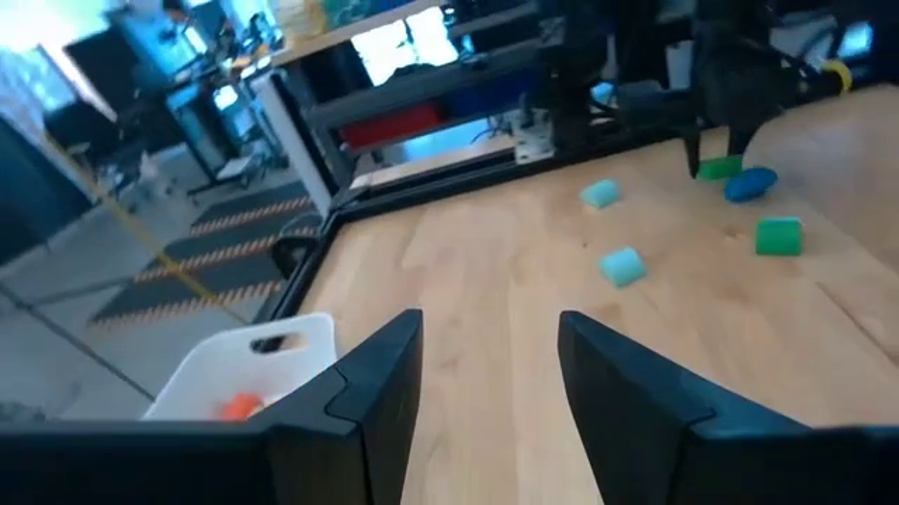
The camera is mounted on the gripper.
Do we move right or left to line up with the green block at (778, 230)? Reply in plain English.

My answer: right.

to reach the blue block at (622, 267) do the jaws go right? Write 1 for yes and 0 for no.

1

Along the approach direction, how far is the green block at (778, 230) past the fingertips? Reply in plain English.

About 25.7 centimetres along the axis.

